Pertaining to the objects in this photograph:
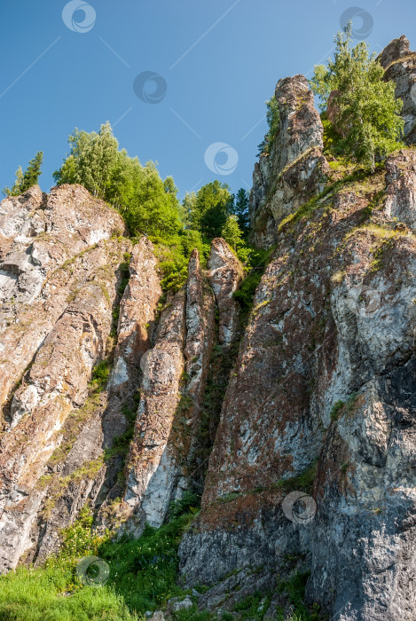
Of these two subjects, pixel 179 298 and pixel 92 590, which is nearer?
pixel 92 590

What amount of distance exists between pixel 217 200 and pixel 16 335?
83.6 ft

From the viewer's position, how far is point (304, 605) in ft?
39.2

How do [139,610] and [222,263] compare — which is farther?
[222,263]

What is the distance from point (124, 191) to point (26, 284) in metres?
13.8

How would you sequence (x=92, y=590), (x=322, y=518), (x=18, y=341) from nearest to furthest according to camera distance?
(x=322, y=518) < (x=92, y=590) < (x=18, y=341)

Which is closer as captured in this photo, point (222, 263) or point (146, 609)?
point (146, 609)

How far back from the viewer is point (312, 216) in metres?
23.2

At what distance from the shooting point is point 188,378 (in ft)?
71.1

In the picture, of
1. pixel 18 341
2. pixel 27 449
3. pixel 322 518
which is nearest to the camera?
pixel 322 518

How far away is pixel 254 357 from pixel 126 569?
9234 millimetres

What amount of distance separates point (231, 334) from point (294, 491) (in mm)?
10474

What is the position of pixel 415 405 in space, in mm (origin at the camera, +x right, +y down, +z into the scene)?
(5606, 2575, 12438)

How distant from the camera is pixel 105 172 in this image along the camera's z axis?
37.9 metres

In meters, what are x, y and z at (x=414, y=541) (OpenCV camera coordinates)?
(4.93, 5.51, 10.98)

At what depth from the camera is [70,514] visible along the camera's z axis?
1888cm

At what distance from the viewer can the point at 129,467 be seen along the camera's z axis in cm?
1911

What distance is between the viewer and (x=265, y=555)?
14.5 m

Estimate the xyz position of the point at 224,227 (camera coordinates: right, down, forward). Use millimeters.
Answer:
(1162, -5718, 31750)

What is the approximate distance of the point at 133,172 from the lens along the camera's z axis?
130 feet

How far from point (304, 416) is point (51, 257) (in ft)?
60.1

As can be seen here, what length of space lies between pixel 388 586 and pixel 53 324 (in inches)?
788

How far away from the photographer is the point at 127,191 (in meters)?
36.9
